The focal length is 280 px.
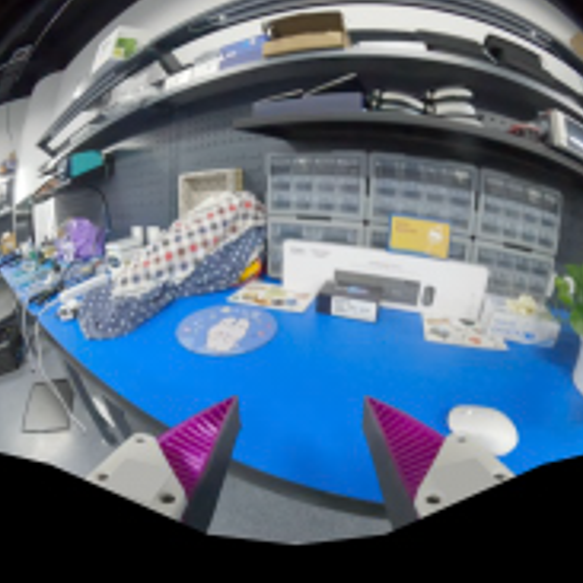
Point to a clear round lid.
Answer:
(227, 332)

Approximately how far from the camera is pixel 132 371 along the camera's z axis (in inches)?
16.76

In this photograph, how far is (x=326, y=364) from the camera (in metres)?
0.466

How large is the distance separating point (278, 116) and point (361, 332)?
19.97 inches

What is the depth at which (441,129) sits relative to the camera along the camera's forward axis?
0.428 meters

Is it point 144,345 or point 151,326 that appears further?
point 151,326

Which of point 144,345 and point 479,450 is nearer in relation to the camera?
point 479,450

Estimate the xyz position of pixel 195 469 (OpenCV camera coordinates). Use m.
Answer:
(-0.036, 0.066, 0.083)

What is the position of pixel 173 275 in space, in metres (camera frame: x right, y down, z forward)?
(-0.315, -0.043, 0.699)

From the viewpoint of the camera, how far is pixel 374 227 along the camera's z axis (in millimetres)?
680

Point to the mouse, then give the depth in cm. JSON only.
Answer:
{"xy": [485, 431], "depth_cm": 26.0}

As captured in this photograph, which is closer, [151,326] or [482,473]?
[482,473]

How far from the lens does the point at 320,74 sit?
2.312 feet

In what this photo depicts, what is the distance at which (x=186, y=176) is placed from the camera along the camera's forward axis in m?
0.952

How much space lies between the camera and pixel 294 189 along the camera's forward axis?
2.415 ft

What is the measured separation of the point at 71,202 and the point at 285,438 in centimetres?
230.7

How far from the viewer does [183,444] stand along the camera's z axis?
0.098 meters

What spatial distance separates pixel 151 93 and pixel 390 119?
3.096 ft

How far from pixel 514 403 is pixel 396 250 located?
1.409 ft
